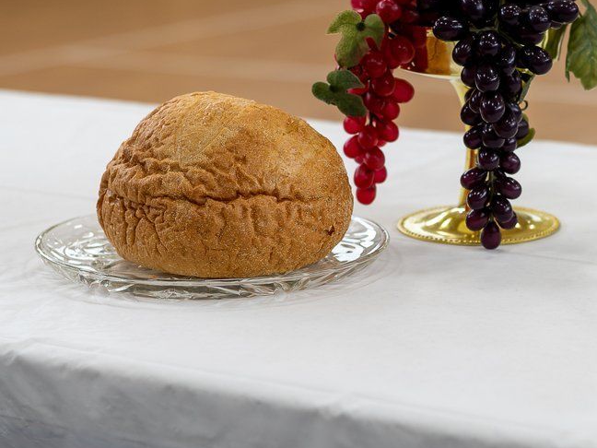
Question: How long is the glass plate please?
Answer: That's around 0.24 m.

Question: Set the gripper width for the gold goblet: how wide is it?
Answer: I'd put it at 0.11 m.

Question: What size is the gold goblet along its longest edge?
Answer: Somewhere around 0.16 m.

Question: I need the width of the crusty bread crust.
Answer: roughly 0.18 m

